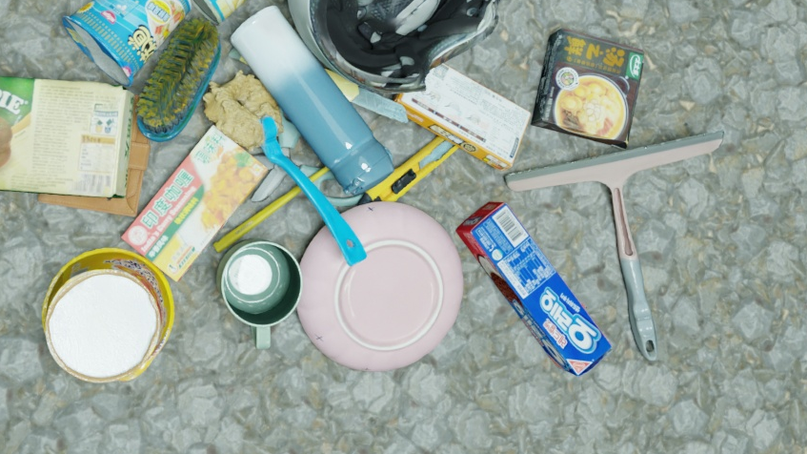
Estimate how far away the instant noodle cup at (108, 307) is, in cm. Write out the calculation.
Edge pixels: (106, 247), (106, 383)
Real span parallel to the image plane ≈ 13.7 cm
Apparent span = 383 − 247 = 136 px
Focal length ≈ 870 px
Distance from the camera = focal length × real span / apparent span = 870 × 13.7 / 136 = 87.6 cm
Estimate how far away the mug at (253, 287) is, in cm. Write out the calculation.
Edge pixels: (260, 239), (260, 349)
Real span parallel to the image plane ≈ 11.5 cm
Apparent span = 349 − 239 = 110 px
Distance from the camera = focal length × real span / apparent span = 870 × 11.5 / 110 = 91.0 cm
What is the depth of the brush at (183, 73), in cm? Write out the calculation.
Edge pixels: (210, 21), (147, 138)
Real span parallel to the image plane ≈ 14.0 cm
Apparent span = √((210 − 147)² + (138 − 21)²) = 133 px
Distance from the camera = focal length × real span / apparent span = 870 × 14.0 / 133 = 91.6 cm
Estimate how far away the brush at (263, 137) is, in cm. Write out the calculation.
Edge pixels: (208, 91), (365, 255)
Real span parallel to the image plane ≈ 23.9 cm
Apparent span = √((365 − 208)² + (255 − 91)²) = 227 px
Distance from the camera = focal length × real span / apparent span = 870 × 23.9 / 227 = 91.6 cm
